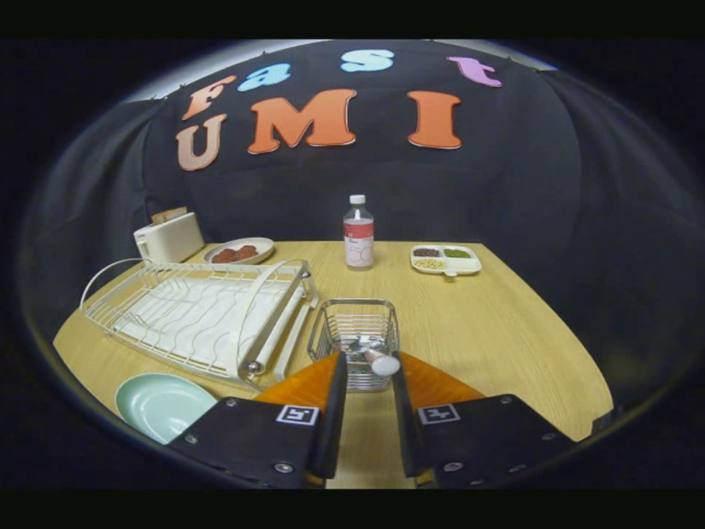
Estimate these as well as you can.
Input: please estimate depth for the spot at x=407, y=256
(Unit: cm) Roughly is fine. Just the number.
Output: 56
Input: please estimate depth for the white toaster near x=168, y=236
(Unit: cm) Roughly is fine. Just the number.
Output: 54
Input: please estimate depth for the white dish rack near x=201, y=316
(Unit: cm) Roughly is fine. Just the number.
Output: 36
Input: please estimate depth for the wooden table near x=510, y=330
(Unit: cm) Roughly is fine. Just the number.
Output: 30
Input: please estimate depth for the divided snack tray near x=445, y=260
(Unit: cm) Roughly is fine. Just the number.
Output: 51
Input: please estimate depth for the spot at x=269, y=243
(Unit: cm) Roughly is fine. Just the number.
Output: 66
